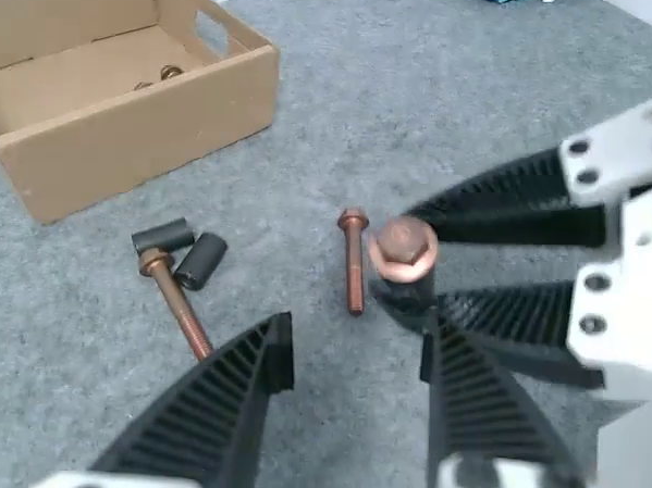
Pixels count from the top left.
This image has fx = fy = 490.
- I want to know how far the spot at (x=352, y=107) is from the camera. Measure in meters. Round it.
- approx. 0.43 m
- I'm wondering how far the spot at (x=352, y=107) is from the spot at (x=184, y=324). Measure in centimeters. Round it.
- approx. 25 cm
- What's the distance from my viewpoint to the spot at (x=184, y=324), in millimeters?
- approx. 271 mm
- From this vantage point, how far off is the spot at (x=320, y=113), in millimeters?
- approx. 416 mm
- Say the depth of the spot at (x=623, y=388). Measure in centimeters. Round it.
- approx. 11 cm
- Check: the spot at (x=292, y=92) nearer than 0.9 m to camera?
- yes
